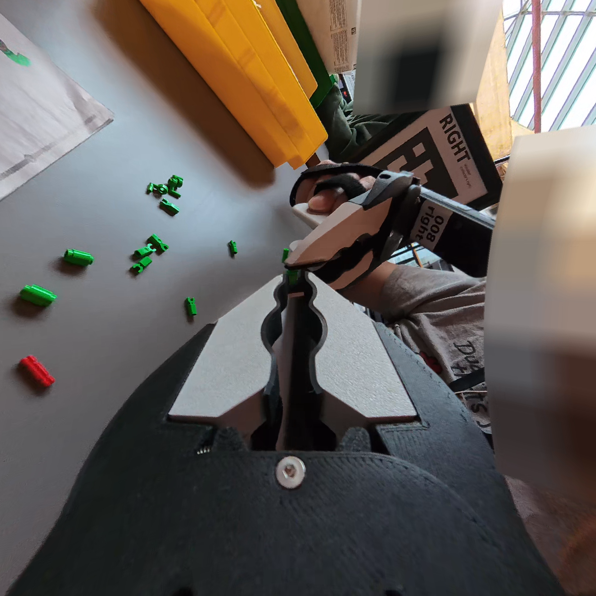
Relative to the camera, is the grey table @ (97, 354) farther off than the surface at (285, 201)?
A: No B: Yes
=> A
Tell me how far into the scene the surface at (76, 165) sits, measured from the camera.
A: 6.3 inches B: 8.9 inches
=> A
With the surface at (117, 400) as zero, what's the depth of the surface at (221, 78)?
A: 5.3 inches B: 7.6 inches C: 15.8 inches D: 11.0 inches
=> B
Tell me the distance from the viewpoint to the surface at (334, 41).
A: 5.1 inches B: 2.5 inches C: 21.6 inches D: 10.5 inches
=> C
am i right that the surface at (114, 161) is further from camera than the surface at (298, 70)
A: No B: Yes
=> A
What distance separates the surface at (114, 161) from the surface at (334, 41)?
A: 14.7 inches B: 24.7 inches
=> B
